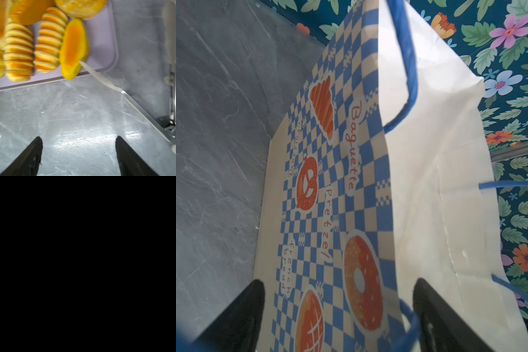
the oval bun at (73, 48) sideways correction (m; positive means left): 0.006
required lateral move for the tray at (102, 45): right
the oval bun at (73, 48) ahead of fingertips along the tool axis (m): 0.154
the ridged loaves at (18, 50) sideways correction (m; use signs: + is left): 0.134
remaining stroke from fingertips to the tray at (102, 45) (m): 0.182
